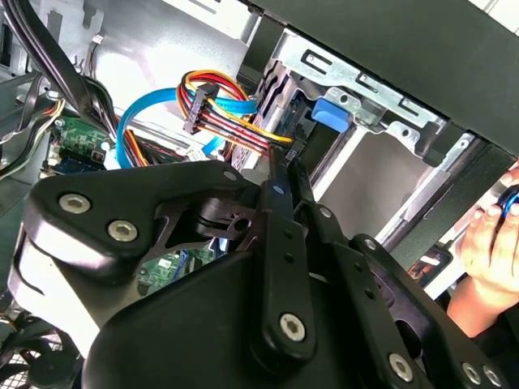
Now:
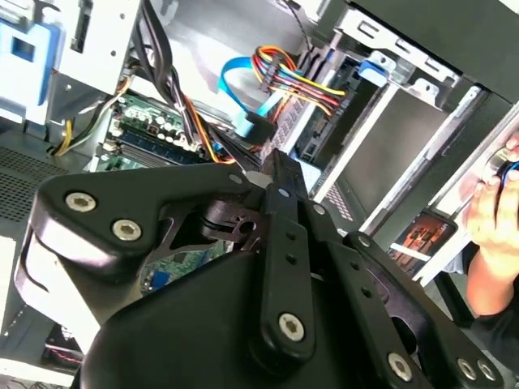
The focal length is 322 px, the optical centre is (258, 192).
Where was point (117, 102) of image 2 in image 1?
[53, 125]
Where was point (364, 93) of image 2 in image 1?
[322, 140]
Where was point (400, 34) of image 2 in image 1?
[361, 68]
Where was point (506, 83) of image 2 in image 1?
[508, 132]
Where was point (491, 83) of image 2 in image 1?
[486, 132]
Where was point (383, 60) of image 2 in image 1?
[343, 98]
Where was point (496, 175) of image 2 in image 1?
[497, 204]
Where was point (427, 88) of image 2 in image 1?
[405, 133]
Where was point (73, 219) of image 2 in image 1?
on the gripper
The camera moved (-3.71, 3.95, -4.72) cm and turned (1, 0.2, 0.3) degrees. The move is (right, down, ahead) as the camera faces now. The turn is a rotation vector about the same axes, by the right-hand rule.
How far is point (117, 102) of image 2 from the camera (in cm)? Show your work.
Same point in image 1: (53, 125)
Lens distortion: small
Corrected for the turn = (53, 125) rotated by (-1, -0.2, -0.3) degrees = (52, 132)
Parallax in x = 52 - 117 = -65 px
Pixels from centre = 52 - 258 = -206 px
Depth = (focal length * move right - pixels from centre * move ahead) / parallax = (322 * (-3.71) - (-206) * (-4.72)) / (-65) = (-1194.62 - 972.32) / (-65) = -2166.94 / (-65) = 33.3 cm
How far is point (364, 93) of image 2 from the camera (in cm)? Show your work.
Same point in image 1: (322, 140)
Lens distortion: small
Corrected for the turn = (322, 140) rotated by (-1, -0.2, -0.3) degrees = (320, 145)
Parallax in y = 145 - 93 = 52 px
Pixels from centre = 145 - 192 = -47 px
Depth = (focal length * move down - pixels from centre * move ahead) / parallax = (322 * 3.95 - (-47) * (-4.72)) / 52 = (1271.9 - 221.84) / 52 = 1050.06 / 52 = 20.2 cm
